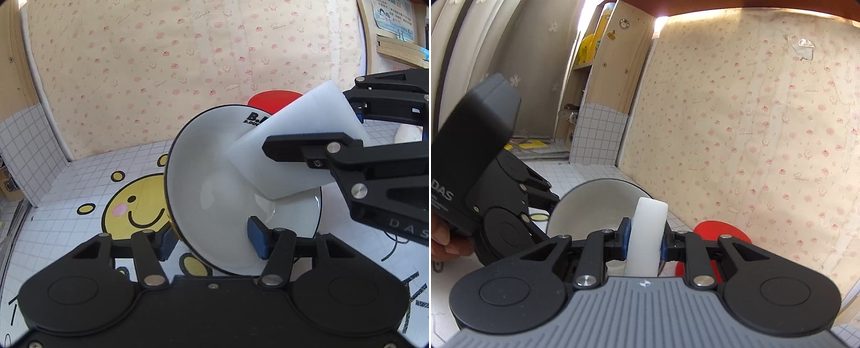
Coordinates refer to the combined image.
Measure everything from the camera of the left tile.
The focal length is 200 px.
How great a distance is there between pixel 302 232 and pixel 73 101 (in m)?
0.364

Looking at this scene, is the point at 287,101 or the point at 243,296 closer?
the point at 243,296

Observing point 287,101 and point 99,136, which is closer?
point 287,101

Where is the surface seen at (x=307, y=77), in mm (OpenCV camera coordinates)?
(157, -164, 276)

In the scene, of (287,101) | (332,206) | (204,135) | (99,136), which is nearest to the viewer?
(204,135)

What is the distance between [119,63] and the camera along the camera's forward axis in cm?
23.8

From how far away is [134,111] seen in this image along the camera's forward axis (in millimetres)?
294

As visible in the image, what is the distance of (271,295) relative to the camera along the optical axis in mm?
50

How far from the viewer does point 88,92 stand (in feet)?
0.837

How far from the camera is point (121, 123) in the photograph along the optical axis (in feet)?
0.994

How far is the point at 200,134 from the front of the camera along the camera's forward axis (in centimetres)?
12.2

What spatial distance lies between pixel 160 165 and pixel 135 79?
0.140 metres

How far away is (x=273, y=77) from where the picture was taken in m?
0.276

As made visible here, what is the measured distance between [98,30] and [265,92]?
254 mm

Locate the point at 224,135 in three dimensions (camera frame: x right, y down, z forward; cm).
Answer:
(0.8, -2.7, 12.9)

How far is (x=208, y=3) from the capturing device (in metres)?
0.197

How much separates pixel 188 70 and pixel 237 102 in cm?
9.5

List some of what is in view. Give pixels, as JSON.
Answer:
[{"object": "white bowl", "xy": [214, 192]}]
